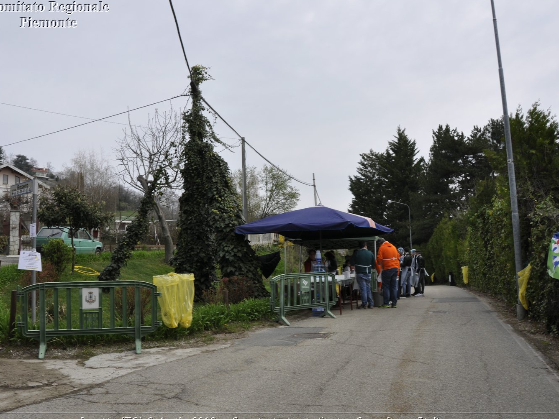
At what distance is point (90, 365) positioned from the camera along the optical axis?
7172mm

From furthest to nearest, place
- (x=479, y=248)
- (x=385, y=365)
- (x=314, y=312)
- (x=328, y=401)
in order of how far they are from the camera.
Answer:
(x=479, y=248) → (x=314, y=312) → (x=385, y=365) → (x=328, y=401)

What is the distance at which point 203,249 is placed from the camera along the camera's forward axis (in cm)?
1534

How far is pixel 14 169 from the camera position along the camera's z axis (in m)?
49.4

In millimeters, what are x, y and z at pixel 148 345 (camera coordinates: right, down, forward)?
(-2163, 2240, 8502)

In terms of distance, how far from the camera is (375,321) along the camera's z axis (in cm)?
1137

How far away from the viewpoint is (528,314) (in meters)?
11.1

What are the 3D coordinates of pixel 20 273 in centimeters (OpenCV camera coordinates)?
(-782, 194, 1549)

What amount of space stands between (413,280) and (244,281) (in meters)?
8.93

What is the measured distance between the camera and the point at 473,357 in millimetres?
7229

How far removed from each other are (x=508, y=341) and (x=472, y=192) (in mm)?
45513

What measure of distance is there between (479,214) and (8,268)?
15506 millimetres

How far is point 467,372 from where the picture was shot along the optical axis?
6346 millimetres

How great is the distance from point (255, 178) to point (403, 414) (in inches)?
2181

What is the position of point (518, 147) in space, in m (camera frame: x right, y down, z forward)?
(5.87, -1.52, 12.89)

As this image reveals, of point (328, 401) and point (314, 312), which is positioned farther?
point (314, 312)

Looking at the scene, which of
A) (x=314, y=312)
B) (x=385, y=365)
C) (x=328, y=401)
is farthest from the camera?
(x=314, y=312)

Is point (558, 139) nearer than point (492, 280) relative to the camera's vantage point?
Yes

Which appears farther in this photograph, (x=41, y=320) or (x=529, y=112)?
(x=529, y=112)

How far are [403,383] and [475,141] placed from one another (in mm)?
50449

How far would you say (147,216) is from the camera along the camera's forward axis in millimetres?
15304

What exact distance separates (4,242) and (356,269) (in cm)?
2174

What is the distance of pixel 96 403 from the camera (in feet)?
17.3
